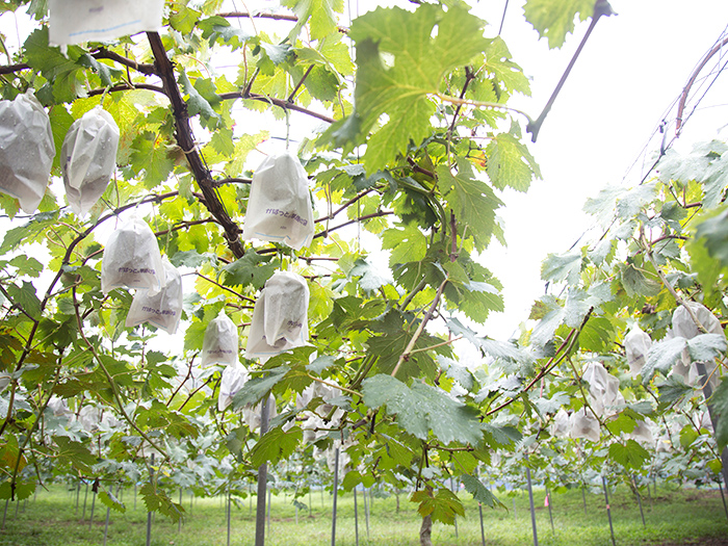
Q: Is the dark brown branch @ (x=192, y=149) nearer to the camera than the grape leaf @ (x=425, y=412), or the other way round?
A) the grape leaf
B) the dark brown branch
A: A
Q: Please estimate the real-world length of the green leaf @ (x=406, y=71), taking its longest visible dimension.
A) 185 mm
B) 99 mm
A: A
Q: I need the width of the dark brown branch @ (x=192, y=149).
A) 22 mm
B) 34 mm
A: B
